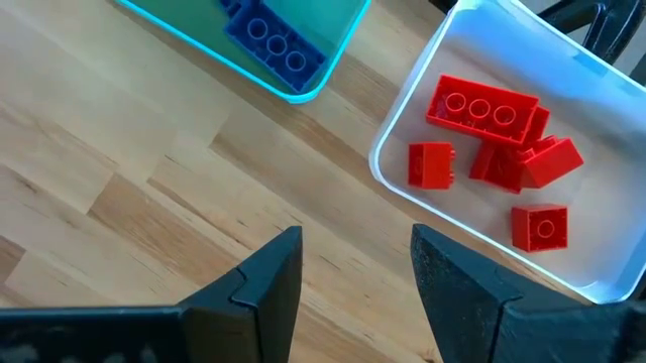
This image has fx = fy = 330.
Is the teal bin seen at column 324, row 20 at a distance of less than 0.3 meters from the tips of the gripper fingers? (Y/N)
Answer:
Y
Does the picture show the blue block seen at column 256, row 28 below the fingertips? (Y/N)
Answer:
N
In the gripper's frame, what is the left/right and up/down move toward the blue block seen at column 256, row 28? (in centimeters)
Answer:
Left by 6.0 centimeters, up by 7.6 centimeters
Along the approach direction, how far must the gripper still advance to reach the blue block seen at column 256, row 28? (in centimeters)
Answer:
~14.4 centimeters
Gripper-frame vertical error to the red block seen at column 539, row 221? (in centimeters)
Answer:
Down by 5.9 centimeters
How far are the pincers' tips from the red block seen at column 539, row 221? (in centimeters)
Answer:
~20.3 centimeters
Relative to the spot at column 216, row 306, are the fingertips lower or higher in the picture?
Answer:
Higher
